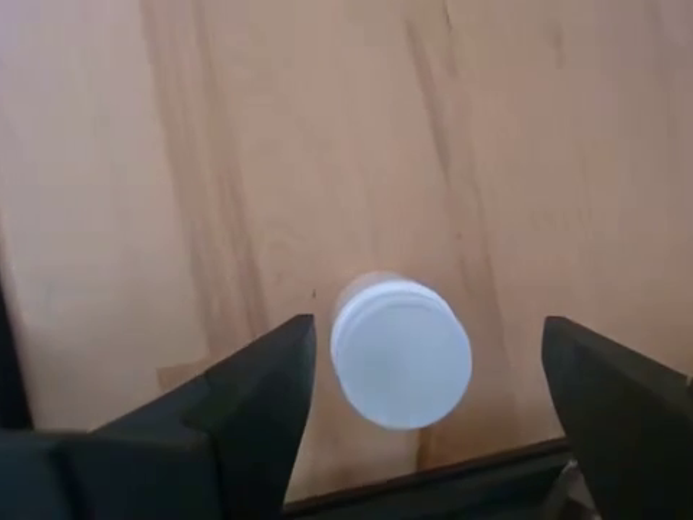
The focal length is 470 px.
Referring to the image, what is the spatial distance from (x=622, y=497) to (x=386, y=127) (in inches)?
6.14

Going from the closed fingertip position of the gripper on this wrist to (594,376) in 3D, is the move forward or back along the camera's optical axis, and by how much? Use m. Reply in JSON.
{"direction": "back", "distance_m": 0.029}

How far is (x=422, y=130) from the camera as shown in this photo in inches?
7.63

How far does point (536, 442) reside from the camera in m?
0.20

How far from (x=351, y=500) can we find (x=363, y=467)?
1.3 centimetres

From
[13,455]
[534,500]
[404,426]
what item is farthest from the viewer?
[534,500]

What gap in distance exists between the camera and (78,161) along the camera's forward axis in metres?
0.20

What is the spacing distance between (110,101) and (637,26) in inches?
8.80

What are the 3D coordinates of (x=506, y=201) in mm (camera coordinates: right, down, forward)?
(68, -25, 194)

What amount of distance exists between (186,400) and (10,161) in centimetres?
17.9

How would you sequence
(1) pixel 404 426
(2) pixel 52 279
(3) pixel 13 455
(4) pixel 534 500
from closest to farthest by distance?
(3) pixel 13 455 < (1) pixel 404 426 < (4) pixel 534 500 < (2) pixel 52 279

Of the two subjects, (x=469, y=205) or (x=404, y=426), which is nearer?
(x=404, y=426)

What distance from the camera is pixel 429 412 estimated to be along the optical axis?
4.94 inches

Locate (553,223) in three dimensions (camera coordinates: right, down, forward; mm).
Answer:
(89, -16, 194)

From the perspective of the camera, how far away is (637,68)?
19.3 centimetres

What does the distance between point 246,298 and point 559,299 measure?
13.2 centimetres

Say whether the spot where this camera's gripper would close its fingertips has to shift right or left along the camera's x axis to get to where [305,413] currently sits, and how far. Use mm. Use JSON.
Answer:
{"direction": "left", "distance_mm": 28}

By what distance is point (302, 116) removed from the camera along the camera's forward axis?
7.63 inches

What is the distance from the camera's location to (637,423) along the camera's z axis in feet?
0.22

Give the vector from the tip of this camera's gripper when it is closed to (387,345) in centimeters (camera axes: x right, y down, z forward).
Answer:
(-0.9, 0.5, 2.0)

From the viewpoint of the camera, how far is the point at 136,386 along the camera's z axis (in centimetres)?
19.6

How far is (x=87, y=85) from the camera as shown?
19.4 centimetres

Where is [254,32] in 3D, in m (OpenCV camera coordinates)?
(-0.037, -0.092, 0.193)

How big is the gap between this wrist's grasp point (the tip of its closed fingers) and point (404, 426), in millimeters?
32

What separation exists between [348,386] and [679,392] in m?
0.08

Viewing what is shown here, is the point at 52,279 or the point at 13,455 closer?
the point at 13,455
